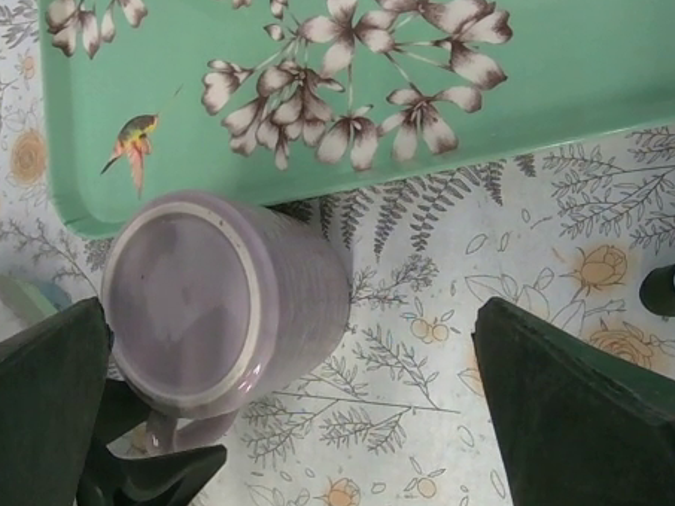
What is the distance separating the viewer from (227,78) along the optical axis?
371mm

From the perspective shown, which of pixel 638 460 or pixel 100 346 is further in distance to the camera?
pixel 100 346

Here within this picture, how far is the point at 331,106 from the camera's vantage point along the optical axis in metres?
0.34

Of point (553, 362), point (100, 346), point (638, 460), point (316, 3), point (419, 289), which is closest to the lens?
point (638, 460)

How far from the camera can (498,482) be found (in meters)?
0.30

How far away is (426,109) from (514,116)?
0.140 feet

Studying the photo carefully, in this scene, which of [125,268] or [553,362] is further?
[125,268]

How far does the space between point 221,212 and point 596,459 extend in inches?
7.52

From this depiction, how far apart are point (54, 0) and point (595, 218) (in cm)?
37.8

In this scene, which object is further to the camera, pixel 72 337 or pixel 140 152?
pixel 140 152

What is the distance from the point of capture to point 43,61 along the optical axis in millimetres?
426

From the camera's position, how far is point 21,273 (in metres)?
0.46

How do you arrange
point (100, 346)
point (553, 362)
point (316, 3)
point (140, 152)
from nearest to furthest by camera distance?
point (553, 362)
point (100, 346)
point (316, 3)
point (140, 152)

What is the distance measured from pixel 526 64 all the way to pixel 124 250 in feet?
0.66

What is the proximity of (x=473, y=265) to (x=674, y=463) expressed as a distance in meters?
0.24

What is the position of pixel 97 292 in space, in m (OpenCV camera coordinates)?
(-0.162, 0.026, 0.423)

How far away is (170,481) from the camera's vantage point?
0.26 metres

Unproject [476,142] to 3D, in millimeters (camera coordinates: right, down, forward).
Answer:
(64, -53, 307)

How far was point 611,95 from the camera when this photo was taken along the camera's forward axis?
28.1 centimetres

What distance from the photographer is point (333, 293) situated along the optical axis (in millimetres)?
320

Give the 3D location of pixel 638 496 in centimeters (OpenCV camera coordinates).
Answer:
(3.7, 3.0, 8.2)

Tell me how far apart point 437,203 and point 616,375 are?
8.84 inches

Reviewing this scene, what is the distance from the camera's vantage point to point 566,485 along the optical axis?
0.339 feet
